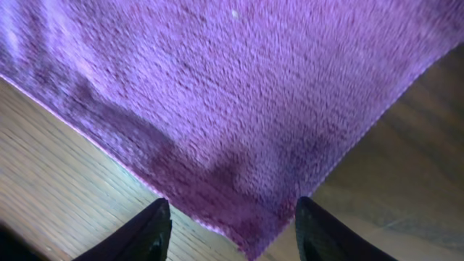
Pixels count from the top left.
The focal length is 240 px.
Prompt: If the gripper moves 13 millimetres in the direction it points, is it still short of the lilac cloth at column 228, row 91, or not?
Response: Yes

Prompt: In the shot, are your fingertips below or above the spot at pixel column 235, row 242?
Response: Above

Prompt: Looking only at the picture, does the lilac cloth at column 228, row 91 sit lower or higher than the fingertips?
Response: Higher

